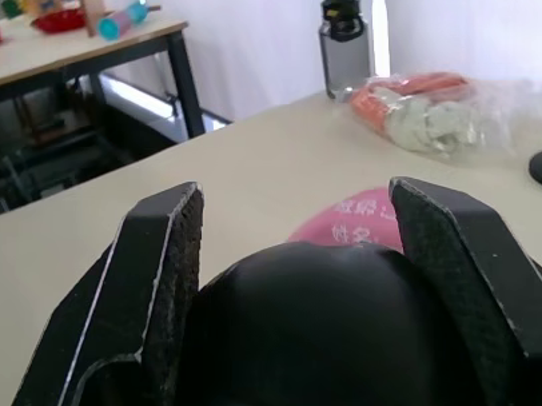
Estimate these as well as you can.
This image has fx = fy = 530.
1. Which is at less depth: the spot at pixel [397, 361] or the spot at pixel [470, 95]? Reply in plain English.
Looks like the spot at pixel [397, 361].
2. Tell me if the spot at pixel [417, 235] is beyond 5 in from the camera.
no
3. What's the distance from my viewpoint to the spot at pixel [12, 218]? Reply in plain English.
About 29.2 in.
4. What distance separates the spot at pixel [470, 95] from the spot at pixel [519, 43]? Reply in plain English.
My estimate is 6.5 in.
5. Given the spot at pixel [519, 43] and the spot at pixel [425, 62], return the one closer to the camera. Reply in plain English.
The spot at pixel [519, 43], I think.
